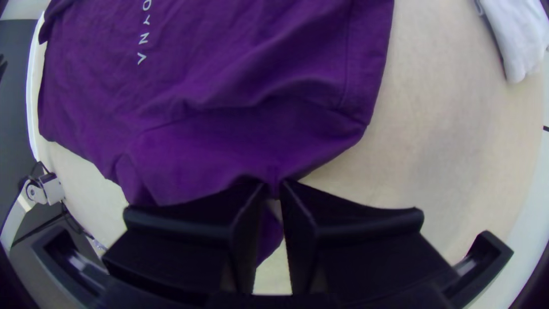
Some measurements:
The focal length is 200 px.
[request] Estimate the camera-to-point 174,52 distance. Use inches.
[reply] 4.5 inches
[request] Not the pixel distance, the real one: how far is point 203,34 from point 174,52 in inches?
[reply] 1.0 inches
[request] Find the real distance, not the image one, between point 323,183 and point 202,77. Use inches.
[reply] 4.1 inches
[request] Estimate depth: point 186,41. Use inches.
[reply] 4.4 inches
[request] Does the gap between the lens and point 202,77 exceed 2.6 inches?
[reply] yes
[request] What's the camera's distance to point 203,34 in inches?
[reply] 4.3 inches
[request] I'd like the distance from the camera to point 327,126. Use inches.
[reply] 4.2 inches
